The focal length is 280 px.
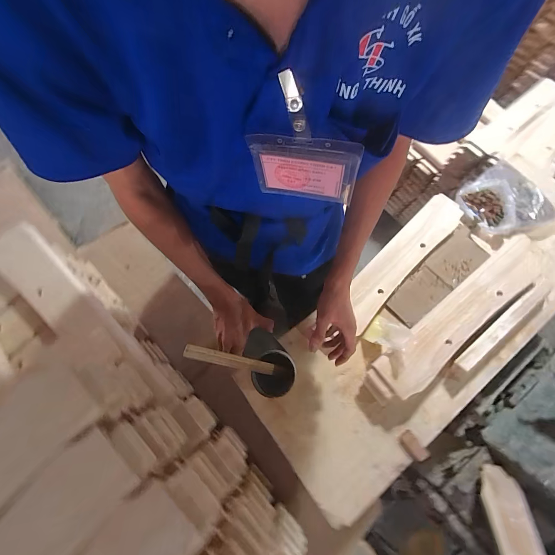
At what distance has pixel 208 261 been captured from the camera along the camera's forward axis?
489mm

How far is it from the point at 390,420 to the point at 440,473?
10.28 inches

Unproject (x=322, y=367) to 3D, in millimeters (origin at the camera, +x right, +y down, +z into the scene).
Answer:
(94, 191, 596)

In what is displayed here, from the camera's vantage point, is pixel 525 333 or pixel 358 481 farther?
pixel 525 333

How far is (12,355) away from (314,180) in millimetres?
626

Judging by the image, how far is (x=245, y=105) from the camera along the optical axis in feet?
0.717

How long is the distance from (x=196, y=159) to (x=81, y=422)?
0.320 metres

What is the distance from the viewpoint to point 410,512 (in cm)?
81.9

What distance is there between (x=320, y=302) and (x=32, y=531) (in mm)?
420

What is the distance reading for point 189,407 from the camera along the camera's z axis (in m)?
0.500

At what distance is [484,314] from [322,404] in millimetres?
377

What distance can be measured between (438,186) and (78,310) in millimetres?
1250

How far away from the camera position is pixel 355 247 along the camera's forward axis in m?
0.443

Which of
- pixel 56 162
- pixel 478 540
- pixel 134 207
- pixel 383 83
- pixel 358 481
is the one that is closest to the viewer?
pixel 383 83

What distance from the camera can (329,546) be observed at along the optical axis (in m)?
0.571

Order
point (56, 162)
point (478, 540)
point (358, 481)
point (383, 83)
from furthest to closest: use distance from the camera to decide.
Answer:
point (478, 540), point (358, 481), point (56, 162), point (383, 83)

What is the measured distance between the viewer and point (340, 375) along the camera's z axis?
1.932 feet

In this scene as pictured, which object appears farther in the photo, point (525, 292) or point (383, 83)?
point (525, 292)

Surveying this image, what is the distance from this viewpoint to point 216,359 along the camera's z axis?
1.621 feet

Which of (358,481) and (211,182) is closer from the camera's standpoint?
(211,182)

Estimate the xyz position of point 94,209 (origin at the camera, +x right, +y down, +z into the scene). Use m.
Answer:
(-1.030, -0.381, 1.591)

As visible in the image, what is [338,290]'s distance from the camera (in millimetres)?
448

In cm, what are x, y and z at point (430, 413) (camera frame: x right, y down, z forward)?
(30.8, 27.4, 56.9)
